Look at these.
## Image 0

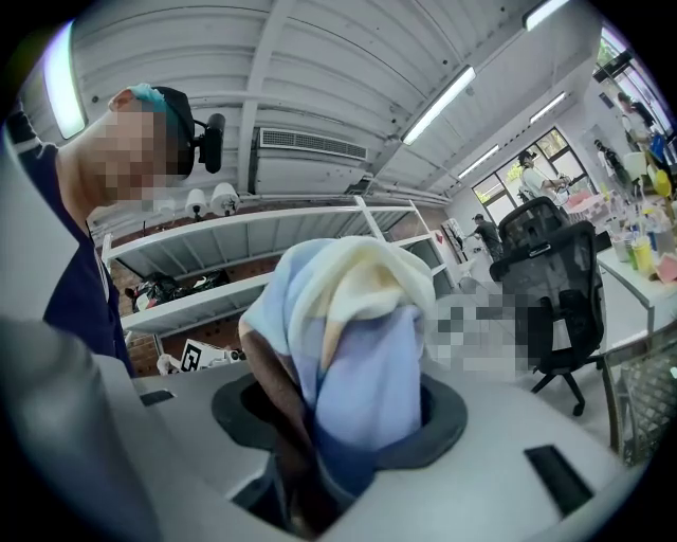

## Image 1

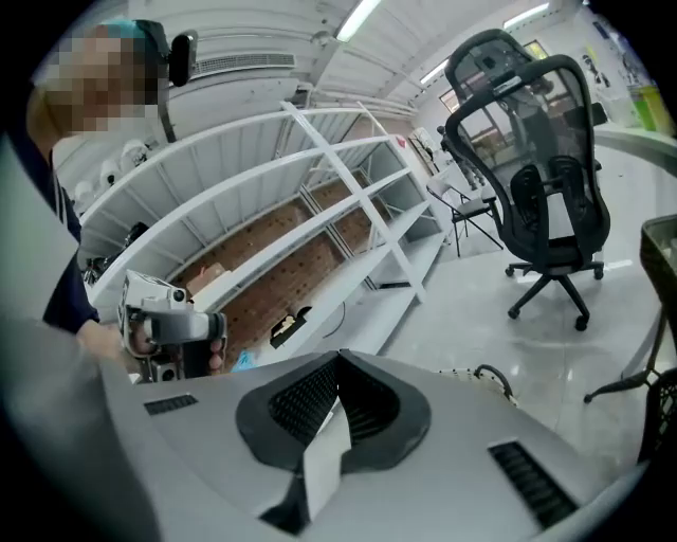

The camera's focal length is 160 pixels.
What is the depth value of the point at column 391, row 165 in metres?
About 1.65 metres.
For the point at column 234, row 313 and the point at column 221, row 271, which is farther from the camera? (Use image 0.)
the point at column 234, row 313
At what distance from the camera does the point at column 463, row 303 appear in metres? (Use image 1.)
Roughly 0.95 metres.
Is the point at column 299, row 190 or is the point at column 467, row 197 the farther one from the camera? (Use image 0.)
The more distant is the point at column 467, row 197.
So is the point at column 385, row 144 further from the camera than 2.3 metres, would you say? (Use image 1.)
No.
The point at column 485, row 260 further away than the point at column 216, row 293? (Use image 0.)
Yes.
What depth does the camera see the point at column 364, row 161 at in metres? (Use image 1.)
Somewhere near 1.79 metres.
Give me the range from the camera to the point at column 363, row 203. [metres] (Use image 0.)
Maybe 1.44 metres.
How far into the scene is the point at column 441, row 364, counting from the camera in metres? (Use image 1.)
Its depth is about 0.72 metres.
